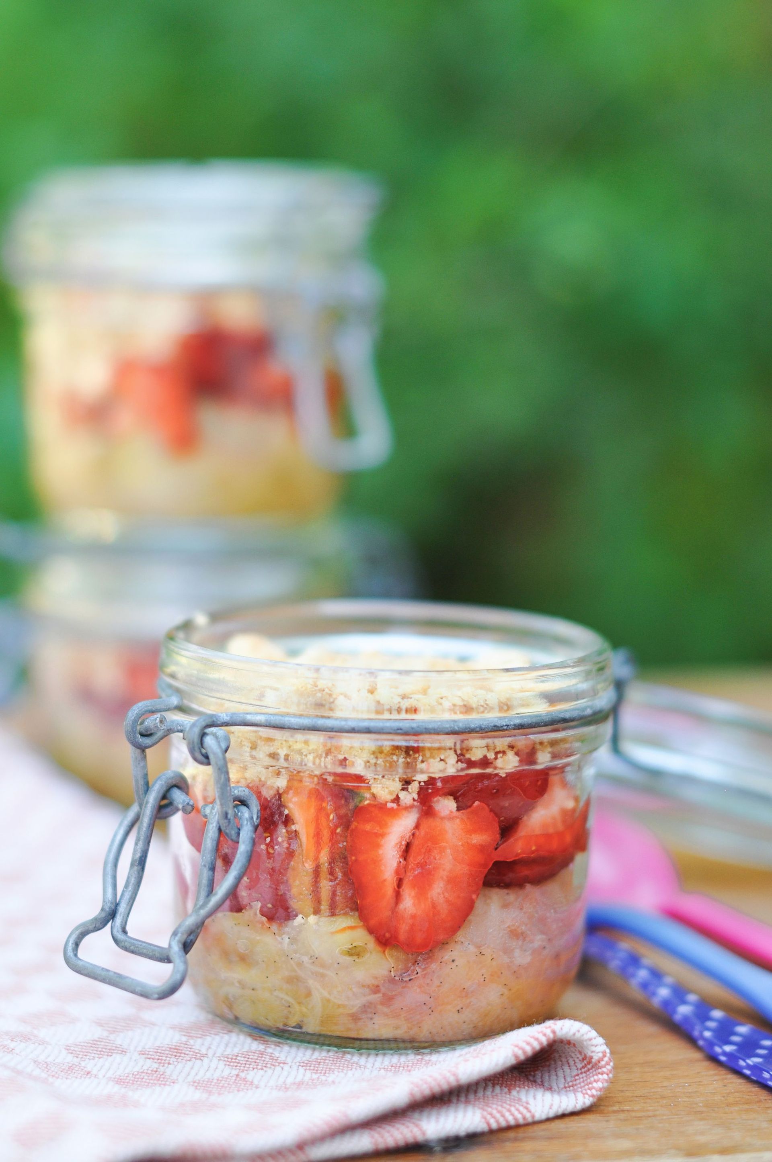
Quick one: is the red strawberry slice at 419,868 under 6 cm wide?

Yes.

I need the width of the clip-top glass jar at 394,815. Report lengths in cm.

~8.3 cm.

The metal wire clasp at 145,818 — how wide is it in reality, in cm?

~2.5 cm.

